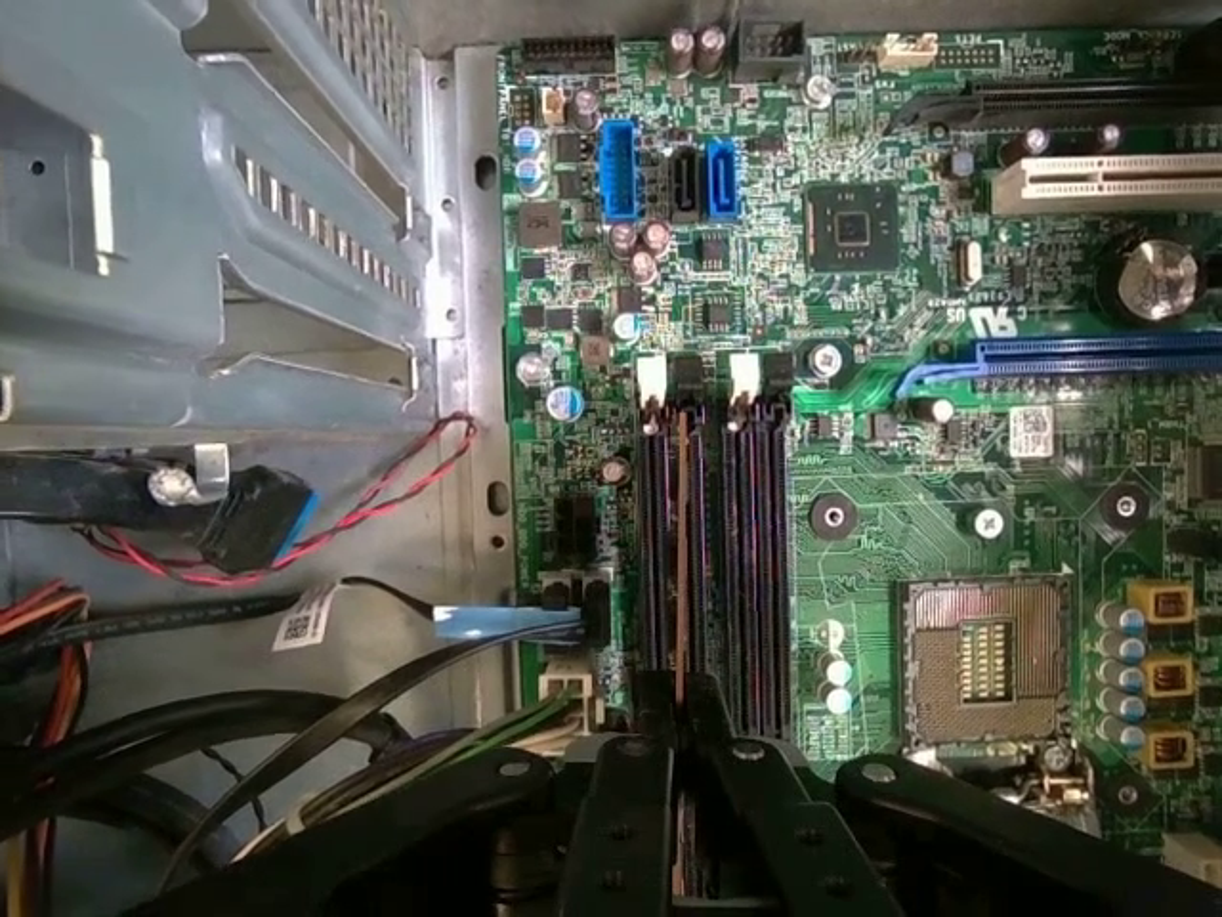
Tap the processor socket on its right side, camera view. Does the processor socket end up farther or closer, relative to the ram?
Closer.
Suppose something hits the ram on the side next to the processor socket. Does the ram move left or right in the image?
Left.
